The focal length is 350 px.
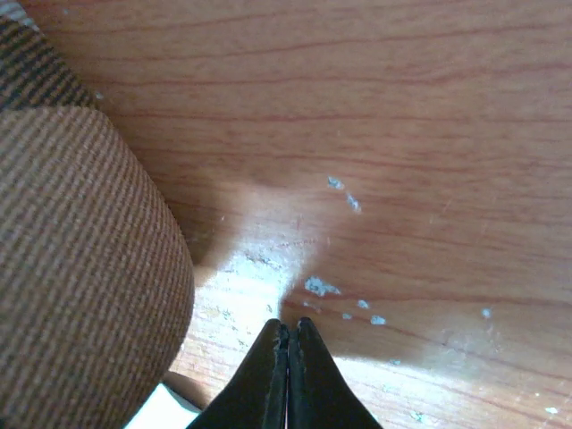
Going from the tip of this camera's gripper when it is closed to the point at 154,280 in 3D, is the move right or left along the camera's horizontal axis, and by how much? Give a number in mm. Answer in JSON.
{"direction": "left", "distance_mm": 30}

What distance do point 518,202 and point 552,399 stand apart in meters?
0.048

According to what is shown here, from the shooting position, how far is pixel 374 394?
0.311ft

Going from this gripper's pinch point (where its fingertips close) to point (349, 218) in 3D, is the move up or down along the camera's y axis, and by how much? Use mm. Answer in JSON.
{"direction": "up", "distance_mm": 31}

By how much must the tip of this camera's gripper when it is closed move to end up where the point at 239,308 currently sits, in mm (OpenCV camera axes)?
(-15, -5, 5)

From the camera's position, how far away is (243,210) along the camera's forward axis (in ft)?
0.292

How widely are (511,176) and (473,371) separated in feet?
0.157

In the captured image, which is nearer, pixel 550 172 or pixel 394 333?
pixel 550 172

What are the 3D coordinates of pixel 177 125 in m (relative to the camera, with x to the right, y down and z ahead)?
(-0.027, -0.022, 0.087)

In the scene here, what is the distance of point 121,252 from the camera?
70mm

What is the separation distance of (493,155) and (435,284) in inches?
1.20

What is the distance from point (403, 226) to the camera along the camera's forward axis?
0.077 m

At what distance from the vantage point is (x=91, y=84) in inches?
3.59

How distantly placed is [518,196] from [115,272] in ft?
0.262

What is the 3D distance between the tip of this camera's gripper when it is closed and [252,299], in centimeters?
1.4

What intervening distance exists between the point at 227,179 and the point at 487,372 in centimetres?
7.8

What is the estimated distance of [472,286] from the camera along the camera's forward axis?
7.6 centimetres

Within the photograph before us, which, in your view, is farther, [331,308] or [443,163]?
[331,308]

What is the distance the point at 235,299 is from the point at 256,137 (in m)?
0.047

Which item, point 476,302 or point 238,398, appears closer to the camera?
point 238,398

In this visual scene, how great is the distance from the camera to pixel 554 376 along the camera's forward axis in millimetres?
77

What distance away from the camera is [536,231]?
0.225ft

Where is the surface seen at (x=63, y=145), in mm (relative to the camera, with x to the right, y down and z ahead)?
(-44, -13, 69)

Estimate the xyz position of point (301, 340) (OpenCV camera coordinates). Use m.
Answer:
(0.004, 0.028, 0.077)

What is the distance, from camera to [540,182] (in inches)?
2.58
